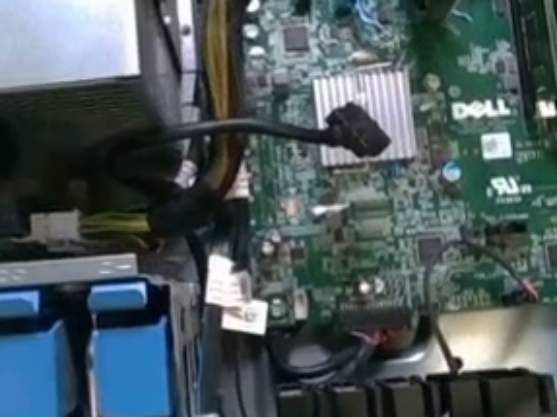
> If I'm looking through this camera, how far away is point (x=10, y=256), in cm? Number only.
25.6
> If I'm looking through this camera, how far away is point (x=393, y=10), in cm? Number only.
37.8
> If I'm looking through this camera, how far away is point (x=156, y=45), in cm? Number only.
27.2
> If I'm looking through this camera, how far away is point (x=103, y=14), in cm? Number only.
22.2
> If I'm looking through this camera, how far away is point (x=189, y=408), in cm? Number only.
24.3
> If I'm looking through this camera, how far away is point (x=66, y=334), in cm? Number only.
23.4
